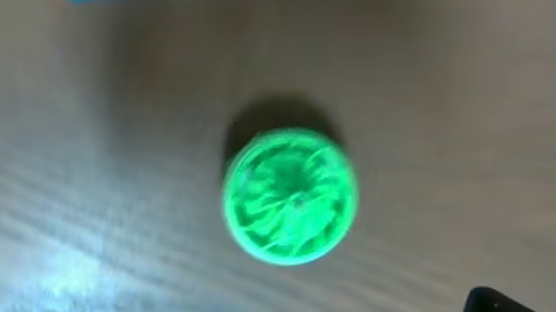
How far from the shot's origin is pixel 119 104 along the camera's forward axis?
0.21m

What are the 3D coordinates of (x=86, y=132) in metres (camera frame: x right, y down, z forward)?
(-0.080, -0.010, 0.211)

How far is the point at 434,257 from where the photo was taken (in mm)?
247

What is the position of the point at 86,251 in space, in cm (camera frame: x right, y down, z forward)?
(-8.1, 4.0, 21.6)

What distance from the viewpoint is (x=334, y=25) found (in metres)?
0.23

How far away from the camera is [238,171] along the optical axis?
0.661ft

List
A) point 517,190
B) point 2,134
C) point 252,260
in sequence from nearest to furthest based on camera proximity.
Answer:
point 2,134, point 252,260, point 517,190

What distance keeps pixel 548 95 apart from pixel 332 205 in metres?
0.12

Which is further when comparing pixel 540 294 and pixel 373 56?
pixel 540 294

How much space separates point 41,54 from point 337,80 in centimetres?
12.5

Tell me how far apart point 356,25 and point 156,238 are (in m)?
0.12

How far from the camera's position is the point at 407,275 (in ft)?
0.81

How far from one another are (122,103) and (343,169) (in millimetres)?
93

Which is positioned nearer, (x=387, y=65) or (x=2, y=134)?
(x=2, y=134)

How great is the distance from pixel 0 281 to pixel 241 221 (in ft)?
0.35

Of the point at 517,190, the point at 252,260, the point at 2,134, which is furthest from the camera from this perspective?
the point at 517,190

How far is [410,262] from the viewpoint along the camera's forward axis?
245 mm

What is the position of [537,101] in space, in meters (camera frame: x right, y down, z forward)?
(0.113, -0.025, 0.251)

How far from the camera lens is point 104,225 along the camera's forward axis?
21.6cm

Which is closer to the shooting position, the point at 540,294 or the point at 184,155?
the point at 184,155

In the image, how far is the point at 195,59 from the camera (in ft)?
0.72

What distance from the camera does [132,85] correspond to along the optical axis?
214mm

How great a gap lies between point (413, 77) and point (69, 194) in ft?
0.51
